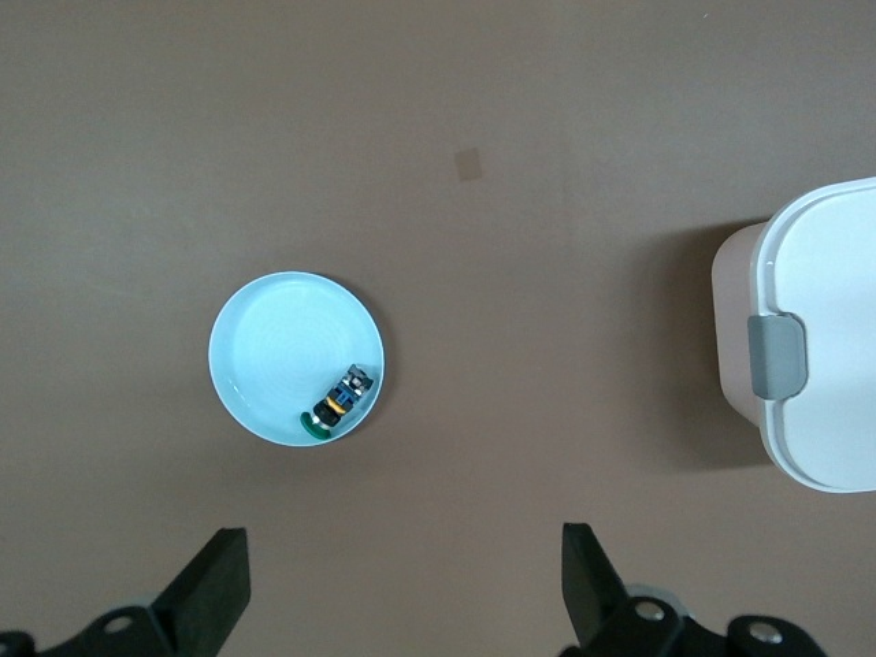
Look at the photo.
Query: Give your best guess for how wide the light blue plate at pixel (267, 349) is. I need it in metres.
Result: Something like 0.187 m.
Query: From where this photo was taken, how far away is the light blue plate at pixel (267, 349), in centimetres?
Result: Its depth is about 56.5 cm.
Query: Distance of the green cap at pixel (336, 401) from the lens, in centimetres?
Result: That's 53.5 cm.
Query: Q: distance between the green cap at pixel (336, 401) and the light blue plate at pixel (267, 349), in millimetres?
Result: Straight line: 99 mm.
